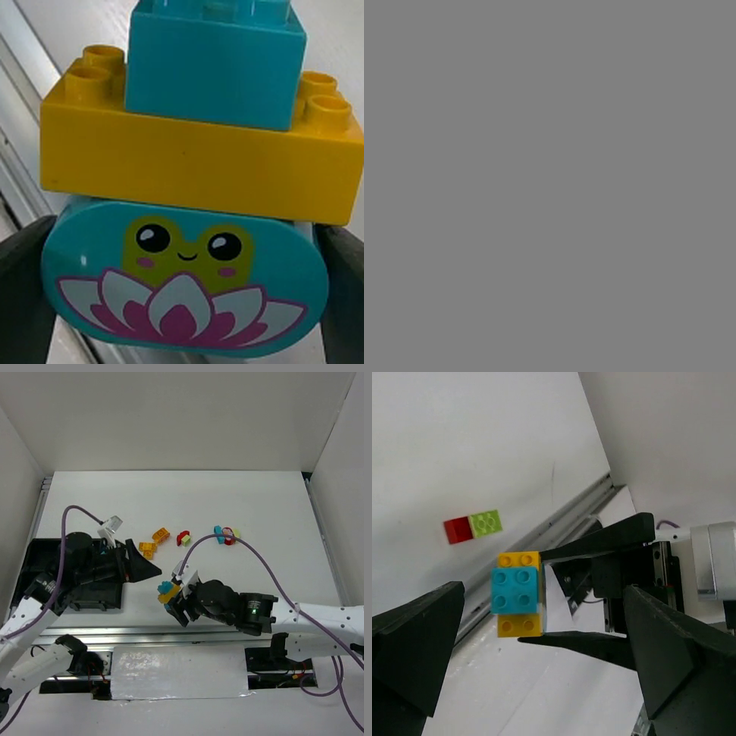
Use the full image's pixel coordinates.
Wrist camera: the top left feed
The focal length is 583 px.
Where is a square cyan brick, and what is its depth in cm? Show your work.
Location: (216, 52)
Opposite edges: (130, 35), (302, 59)
Size in pixels = sqrt((302 - 130)^2 + (59 - 35)^2) = 174 px
Physical size ≈ 3.2 cm
Depth = focal length * physical size / size in pixels = 583 * 3.2 / 174 = 10.7 cm
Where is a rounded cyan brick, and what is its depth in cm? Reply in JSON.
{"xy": [187, 296], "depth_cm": 12.6}
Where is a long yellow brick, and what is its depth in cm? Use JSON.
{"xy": [204, 160], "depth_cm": 11.3}
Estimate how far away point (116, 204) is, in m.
0.116
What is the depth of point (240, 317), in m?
0.128
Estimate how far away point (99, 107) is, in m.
0.112
